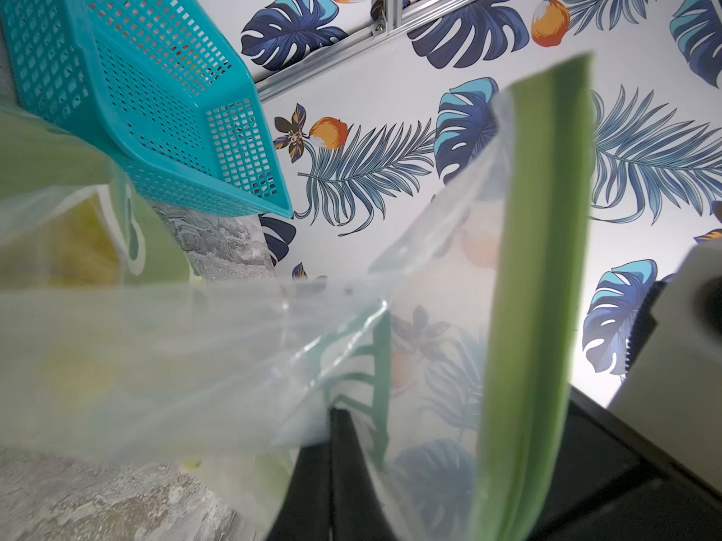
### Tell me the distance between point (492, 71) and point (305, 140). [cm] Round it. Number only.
42

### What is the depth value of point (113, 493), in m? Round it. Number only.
0.21

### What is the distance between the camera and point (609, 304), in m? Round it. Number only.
0.64

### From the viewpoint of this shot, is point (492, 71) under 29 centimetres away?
No

